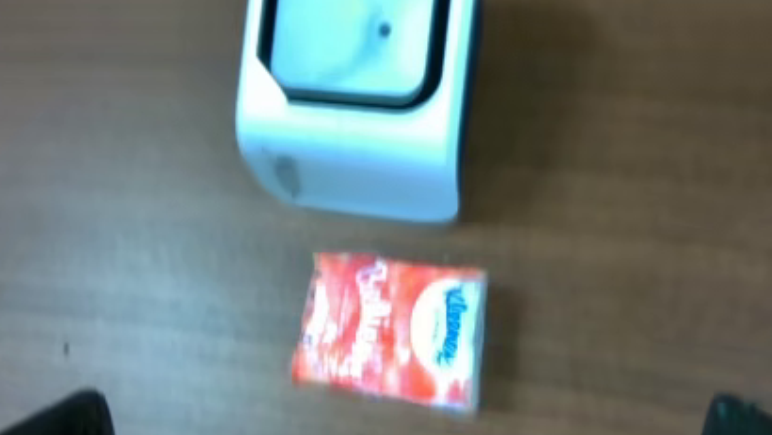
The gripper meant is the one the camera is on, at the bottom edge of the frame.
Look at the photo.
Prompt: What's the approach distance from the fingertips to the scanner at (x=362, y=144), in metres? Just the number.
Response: 0.143

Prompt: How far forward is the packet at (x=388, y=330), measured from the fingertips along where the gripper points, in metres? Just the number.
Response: 0.117

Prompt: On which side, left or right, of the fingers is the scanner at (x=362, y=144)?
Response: left

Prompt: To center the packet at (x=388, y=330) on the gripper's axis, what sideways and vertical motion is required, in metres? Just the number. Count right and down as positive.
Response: (-0.007, 0.070)

